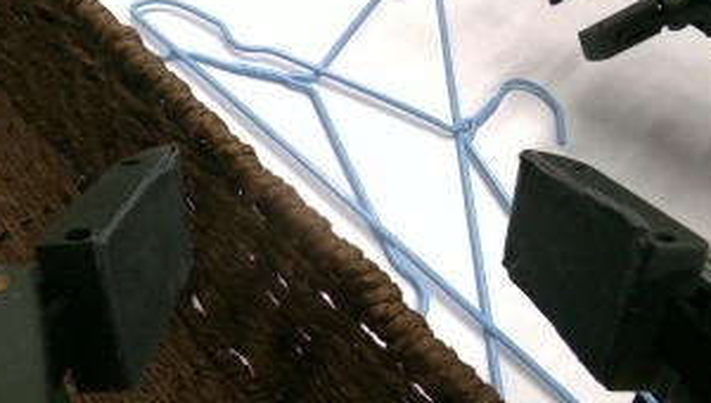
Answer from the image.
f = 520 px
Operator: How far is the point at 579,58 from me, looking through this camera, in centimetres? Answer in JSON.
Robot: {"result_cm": 44.2}
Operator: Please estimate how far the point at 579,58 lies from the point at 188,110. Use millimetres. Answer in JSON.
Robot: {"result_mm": 395}
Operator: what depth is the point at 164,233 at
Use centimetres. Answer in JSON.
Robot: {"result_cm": 9.6}
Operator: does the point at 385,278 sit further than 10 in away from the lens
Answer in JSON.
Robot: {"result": false}
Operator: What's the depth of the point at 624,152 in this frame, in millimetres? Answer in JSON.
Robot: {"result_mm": 386}
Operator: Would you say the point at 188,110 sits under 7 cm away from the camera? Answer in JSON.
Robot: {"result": false}
